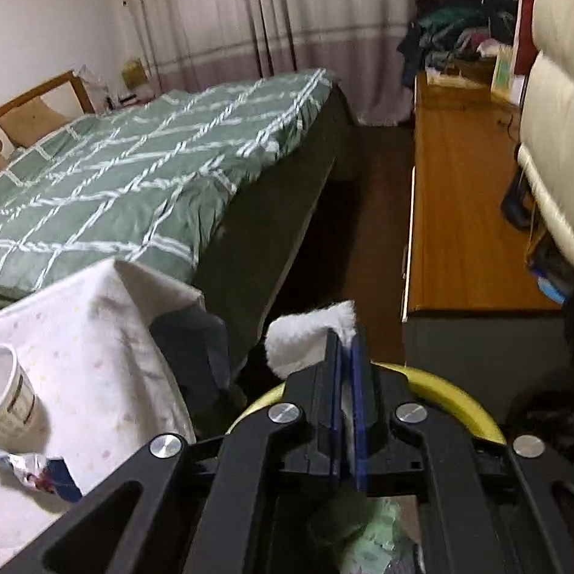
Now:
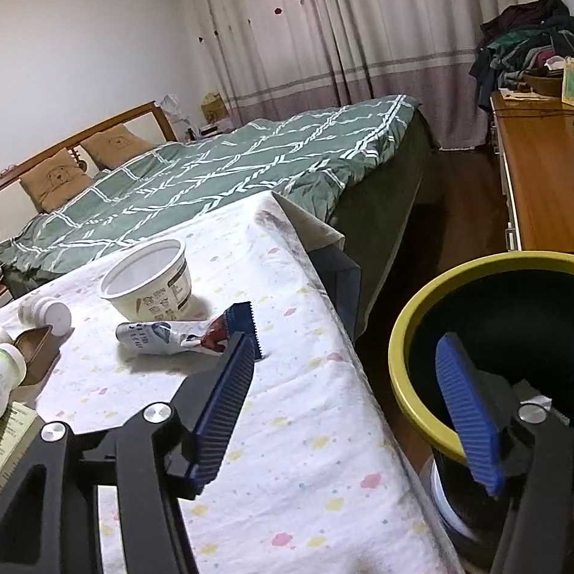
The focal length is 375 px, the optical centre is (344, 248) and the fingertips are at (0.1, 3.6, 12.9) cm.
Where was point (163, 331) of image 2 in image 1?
[9, 466]
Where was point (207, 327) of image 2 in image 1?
[39, 465]
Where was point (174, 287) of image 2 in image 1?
[14, 411]
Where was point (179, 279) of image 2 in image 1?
[17, 401]
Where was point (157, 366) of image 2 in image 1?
[16, 485]
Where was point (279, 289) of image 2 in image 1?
[101, 418]
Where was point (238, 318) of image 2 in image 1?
[57, 471]
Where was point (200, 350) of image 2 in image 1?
[36, 490]
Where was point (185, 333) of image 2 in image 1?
[25, 470]
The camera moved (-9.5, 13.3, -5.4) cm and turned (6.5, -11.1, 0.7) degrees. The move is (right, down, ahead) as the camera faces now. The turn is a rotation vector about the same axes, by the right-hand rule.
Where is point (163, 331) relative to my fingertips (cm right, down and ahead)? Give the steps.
Same point in image 1: (9, 466)
Lens distortion: too large to triangulate
Estimated depth ~ 24.2 cm
Right of the camera ~ -13.0 cm
Down from the camera ~ 6.0 cm
From the fingertips = (right, down, depth) - fingertips = (-13.0, 6.0, 24.2) - (0.1, 3.6, 12.9) = (-13.1, 2.4, 11.3) cm
Between the fingers? no
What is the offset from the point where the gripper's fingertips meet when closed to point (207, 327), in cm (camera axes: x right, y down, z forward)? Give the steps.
Same point in image 1: (39, 465)
Lens distortion: too large to triangulate
Estimated depth ~ 24.8 cm
Right of the camera ~ -9.7 cm
Down from the camera ~ 5.6 cm
From the fingertips = (right, down, depth) - fingertips = (-9.7, 5.6, 24.8) - (0.1, 3.6, 12.9) = (-9.8, 2.0, 11.9) cm
Between the fingers? no
